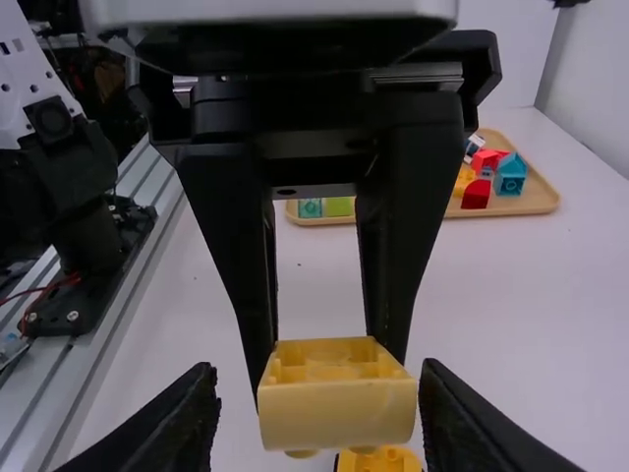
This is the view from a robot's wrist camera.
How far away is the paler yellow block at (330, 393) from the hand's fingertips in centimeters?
2.1 cm
